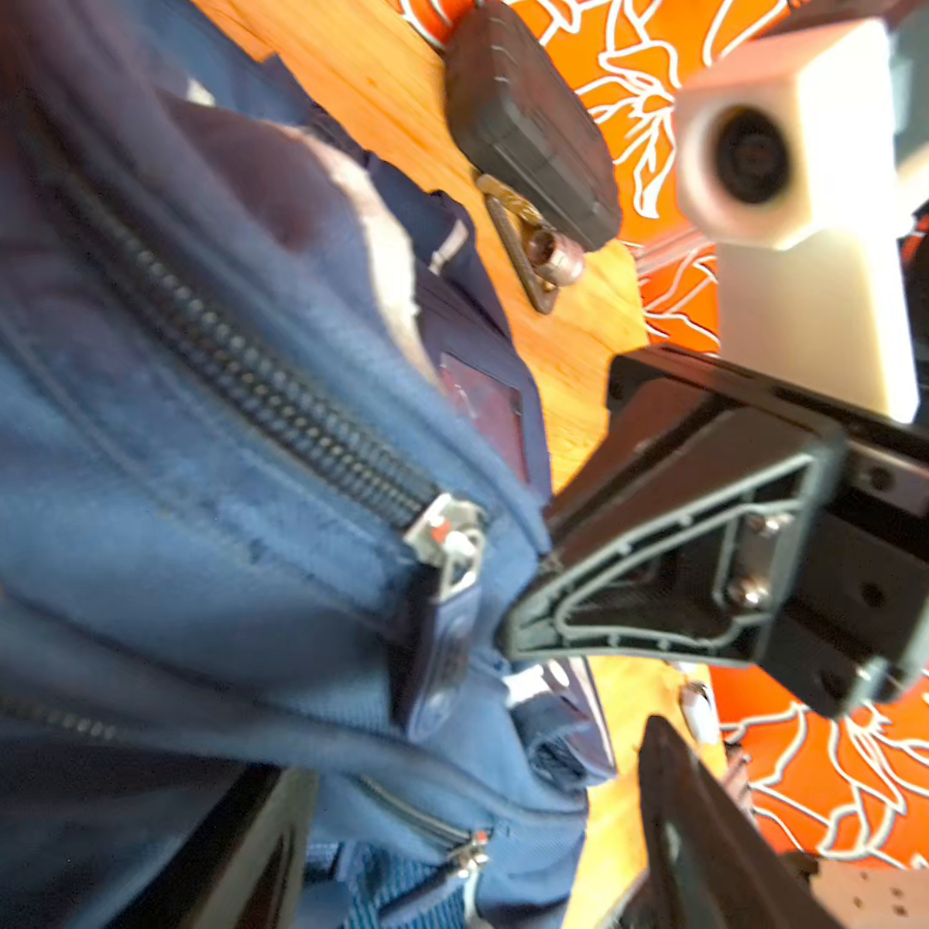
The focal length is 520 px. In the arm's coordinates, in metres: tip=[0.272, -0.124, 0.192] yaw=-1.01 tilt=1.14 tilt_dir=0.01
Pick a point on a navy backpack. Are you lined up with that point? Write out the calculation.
Navy backpack: pixel (124, 543)
Where the gripper would land if lowered vertically: (428, 746)
Offset right in the picture ≈ -0.060 m
Offset up in the picture ≈ 0.026 m
Picture right, in the arm's axes = (cos(yaw), sin(yaw)) = (cos(-1.01), sin(-1.01)) = (0.532, -0.847)
Picture up, in the arm's axes = (-sin(yaw), cos(yaw)) = (0.847, 0.532)
Move = offset right * picture right + offset up * picture up = -0.060 * (0.532, -0.847) + 0.026 * (0.847, 0.532) = (-0.010, 0.065) m
New position = tip + move = (0.272, -0.124) + (-0.010, 0.065) = (0.262, -0.059) m
Distance to move = sqrt((-0.010)^2 + 0.065^2) = 0.066 m
Lined up (within 0.02 m)? 0.066 >= 0.02, so no
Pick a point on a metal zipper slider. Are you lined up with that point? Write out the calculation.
Metal zipper slider: pixel (443, 536)
Where the gripper would land if lowered vertically: (428, 746)
Offset right in the picture ≈ -0.017 m, after correcting for the viewing angle (in raw pixels, the point is right of the landing spot)
Offset up in the picture ≈ 0.032 m
Picture right, in the arm's axes = (cos(yaw), sin(yaw)) = (cos(-1.01), sin(-1.01)) = (0.532, -0.847)
Picture up, in the arm's axes = (-sin(yaw), cos(yaw)) = (0.847, 0.532)
Move = offset right * picture right + offset up * picture up = -0.017 * (0.532, -0.847) + 0.032 * (0.847, 0.532) = (0.018, 0.031) m
New position = tip + move = (0.272, -0.124) + (0.018, 0.031) = (0.290, -0.093) m
Distance to move = sqrt(0.018^2 + 0.031^2) = 0.036 m
Lined up (within 0.02 m)? 0.036 >= 0.02, so no
